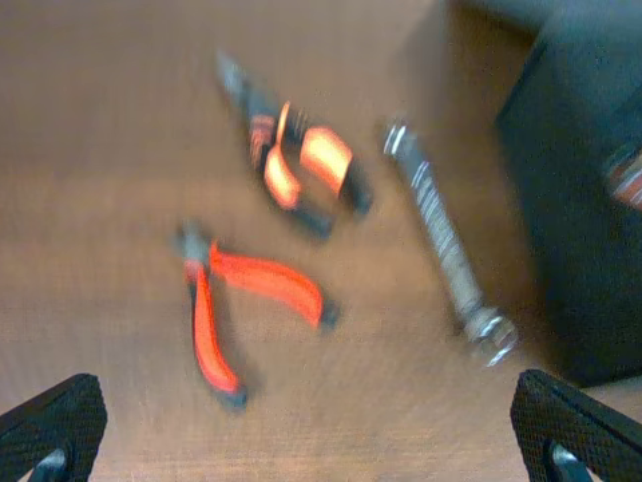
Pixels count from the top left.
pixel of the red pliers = (205,330)
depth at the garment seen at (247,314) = No garment in this image
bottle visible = No
